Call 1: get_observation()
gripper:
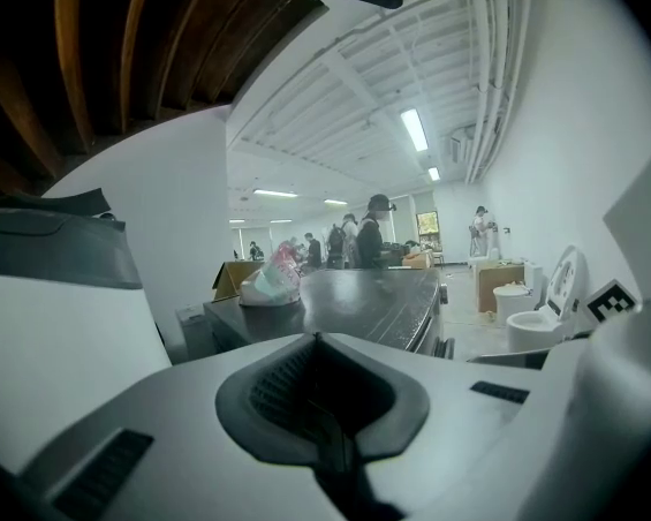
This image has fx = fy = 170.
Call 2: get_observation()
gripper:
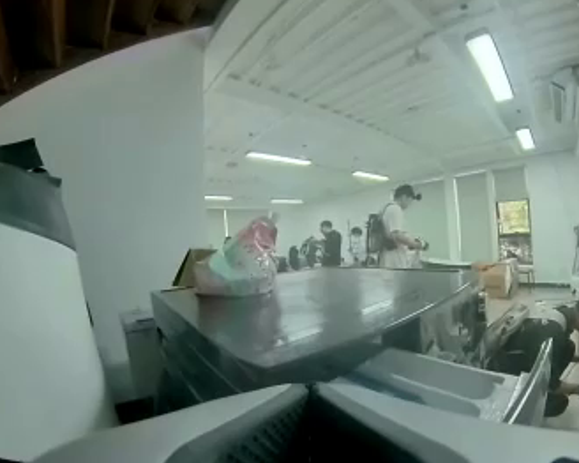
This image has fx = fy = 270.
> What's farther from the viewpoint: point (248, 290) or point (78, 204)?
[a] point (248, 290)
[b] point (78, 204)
b
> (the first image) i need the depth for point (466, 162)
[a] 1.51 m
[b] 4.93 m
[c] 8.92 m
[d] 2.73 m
d
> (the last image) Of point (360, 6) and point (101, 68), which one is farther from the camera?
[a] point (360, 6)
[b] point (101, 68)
a
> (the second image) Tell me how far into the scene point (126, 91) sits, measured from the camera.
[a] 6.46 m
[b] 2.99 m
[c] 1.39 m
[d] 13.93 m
c
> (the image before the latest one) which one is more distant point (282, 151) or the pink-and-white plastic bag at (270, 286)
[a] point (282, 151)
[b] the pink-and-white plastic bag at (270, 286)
a
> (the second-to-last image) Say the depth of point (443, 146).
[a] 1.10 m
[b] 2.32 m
b
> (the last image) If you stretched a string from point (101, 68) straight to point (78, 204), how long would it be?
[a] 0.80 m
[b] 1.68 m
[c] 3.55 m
a
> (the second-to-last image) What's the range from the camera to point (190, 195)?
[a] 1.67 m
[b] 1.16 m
b
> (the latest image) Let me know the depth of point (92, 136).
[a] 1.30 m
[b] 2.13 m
a
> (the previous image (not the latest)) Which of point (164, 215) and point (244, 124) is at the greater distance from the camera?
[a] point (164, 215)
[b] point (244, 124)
b
